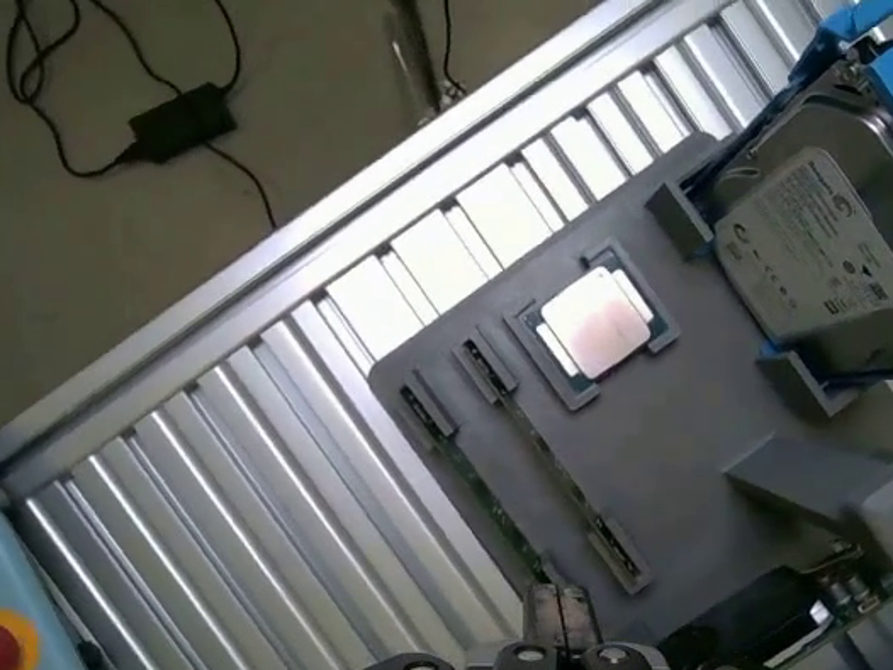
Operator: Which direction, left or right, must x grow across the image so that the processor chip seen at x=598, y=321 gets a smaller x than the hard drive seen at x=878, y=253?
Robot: Right
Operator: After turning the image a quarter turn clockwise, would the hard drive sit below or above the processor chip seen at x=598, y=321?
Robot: Below
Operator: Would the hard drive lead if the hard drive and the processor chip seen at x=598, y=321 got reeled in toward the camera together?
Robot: Yes
